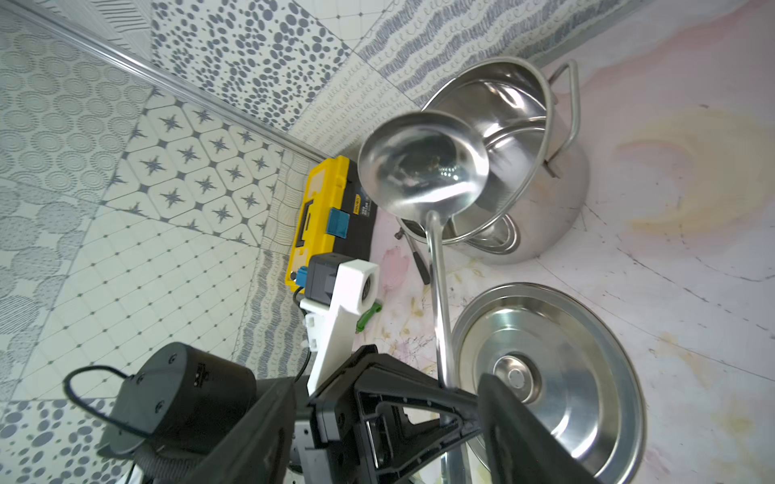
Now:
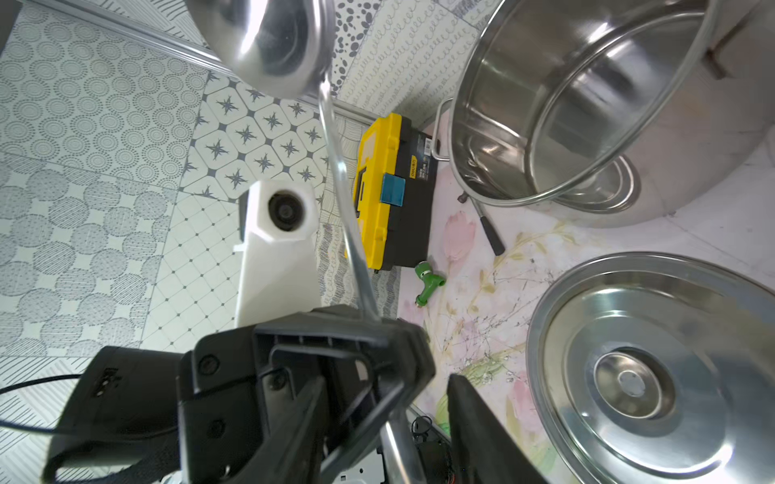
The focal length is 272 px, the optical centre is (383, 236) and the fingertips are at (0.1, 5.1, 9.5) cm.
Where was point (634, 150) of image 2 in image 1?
[513, 212]
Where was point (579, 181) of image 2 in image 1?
[482, 230]
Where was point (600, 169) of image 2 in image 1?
[495, 222]
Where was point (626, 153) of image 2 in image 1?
[509, 213]
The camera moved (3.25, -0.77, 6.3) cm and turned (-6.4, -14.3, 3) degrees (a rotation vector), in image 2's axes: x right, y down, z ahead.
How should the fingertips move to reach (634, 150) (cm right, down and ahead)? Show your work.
Match in image 1: (513, 212)
Lens distortion: small, but non-square pixels can throw off triangulation
Estimated depth: about 21.0 cm
Right of the camera: about 19.5 cm
Down from the camera: about -6.2 cm
From the fingertips = (right, down, depth) - fingertips = (19.5, -6.2, 21.0) - (0.1, 5.1, 9.5) = (19.4, -11.3, 11.5) cm
Between the fingers? no
